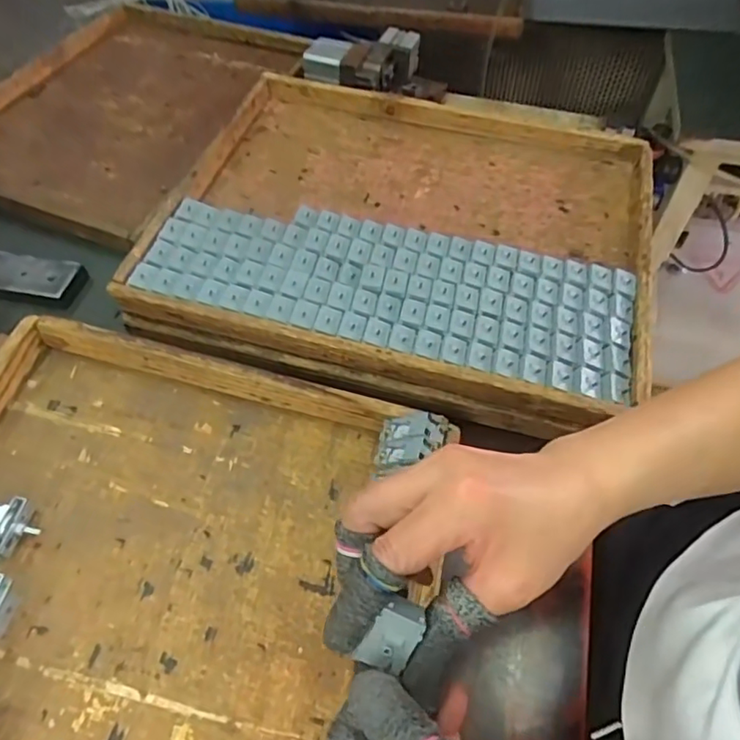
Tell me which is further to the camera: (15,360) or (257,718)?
(15,360)

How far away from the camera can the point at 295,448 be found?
0.49 meters

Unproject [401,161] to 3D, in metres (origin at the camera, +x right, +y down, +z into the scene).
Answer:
(0.038, -0.256, 0.691)

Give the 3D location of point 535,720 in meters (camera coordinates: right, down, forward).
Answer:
(0.119, 0.251, 0.403)

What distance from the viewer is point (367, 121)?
0.73 m

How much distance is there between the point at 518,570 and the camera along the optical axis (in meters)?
0.26

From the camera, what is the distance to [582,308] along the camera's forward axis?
53.2 cm

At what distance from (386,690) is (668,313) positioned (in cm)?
108.6

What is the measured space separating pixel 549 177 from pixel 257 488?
19.72 inches

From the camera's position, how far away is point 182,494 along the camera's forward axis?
0.46 m

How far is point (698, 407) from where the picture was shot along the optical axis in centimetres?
31.2

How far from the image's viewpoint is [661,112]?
3.519ft

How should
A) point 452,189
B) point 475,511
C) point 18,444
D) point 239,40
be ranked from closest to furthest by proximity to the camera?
point 475,511 < point 18,444 < point 452,189 < point 239,40

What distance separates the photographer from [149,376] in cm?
50.7

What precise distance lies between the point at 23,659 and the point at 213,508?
0.16 metres

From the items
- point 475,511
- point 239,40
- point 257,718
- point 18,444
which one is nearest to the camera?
point 475,511

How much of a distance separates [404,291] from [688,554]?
12.39 inches

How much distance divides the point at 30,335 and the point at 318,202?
0.33 meters

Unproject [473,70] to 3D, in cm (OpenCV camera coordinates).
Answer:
(19.9, -57.6, 108.2)

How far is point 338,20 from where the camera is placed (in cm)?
94.4

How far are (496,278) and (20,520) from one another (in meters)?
0.45

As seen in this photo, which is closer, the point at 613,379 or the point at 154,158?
the point at 613,379

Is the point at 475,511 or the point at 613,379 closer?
the point at 475,511
